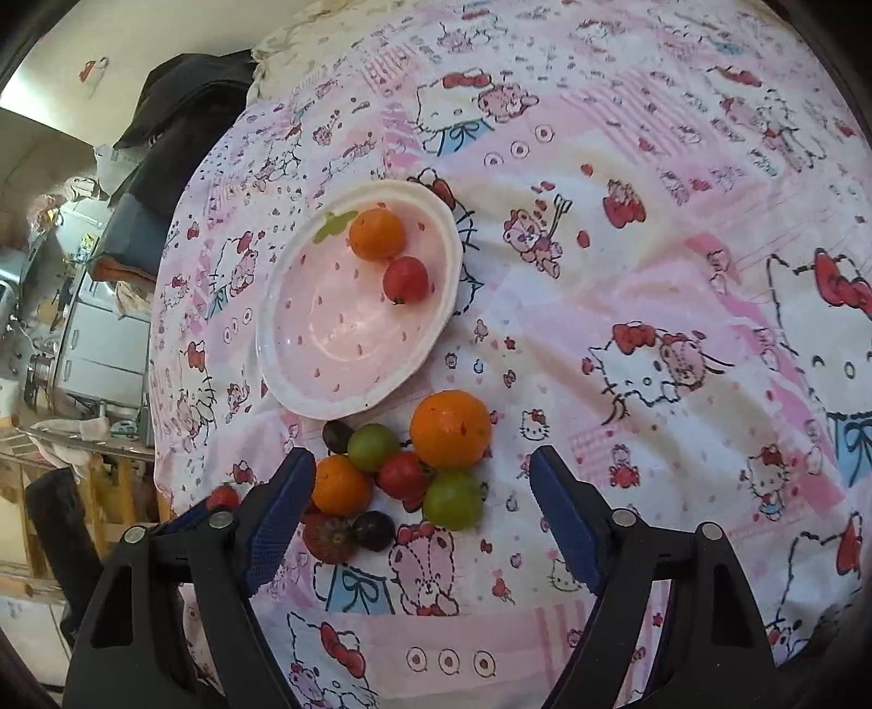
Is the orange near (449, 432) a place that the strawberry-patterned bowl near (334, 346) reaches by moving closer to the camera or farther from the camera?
Closer.
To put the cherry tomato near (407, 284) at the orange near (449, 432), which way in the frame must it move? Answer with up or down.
Down.
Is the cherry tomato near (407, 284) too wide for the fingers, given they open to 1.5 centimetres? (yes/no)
Yes.
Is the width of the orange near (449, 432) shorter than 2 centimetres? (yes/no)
No.
